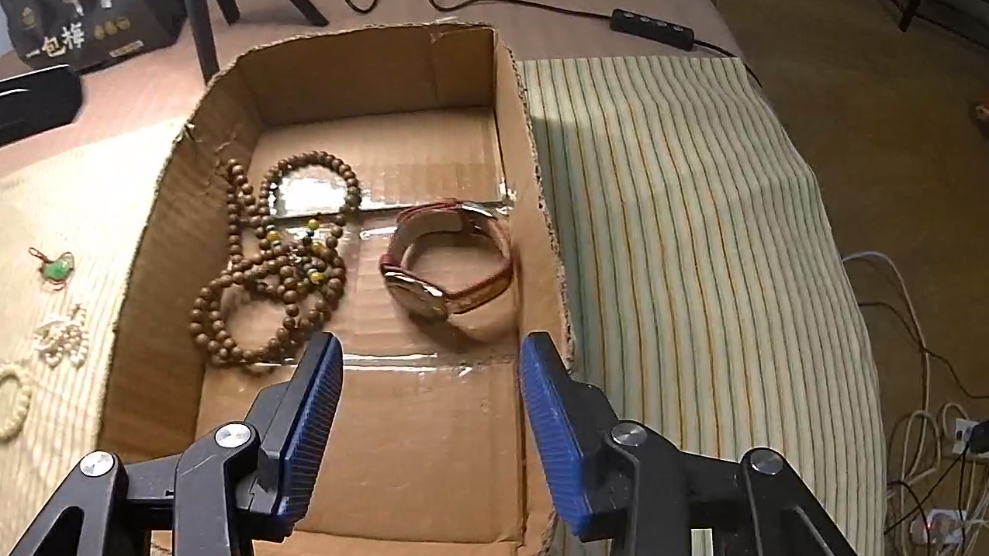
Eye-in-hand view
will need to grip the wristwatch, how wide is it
0.059 metres.
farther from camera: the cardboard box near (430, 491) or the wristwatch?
The wristwatch.
